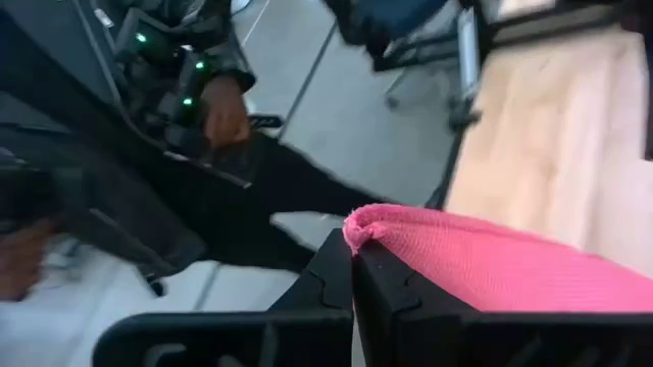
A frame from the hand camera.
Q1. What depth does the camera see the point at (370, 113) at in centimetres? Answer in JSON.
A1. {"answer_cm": 212}

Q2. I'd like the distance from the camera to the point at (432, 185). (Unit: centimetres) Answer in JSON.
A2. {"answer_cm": 158}

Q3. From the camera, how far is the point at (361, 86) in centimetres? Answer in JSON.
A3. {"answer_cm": 232}

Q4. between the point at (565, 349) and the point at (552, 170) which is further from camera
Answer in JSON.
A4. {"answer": "point at (552, 170)"}

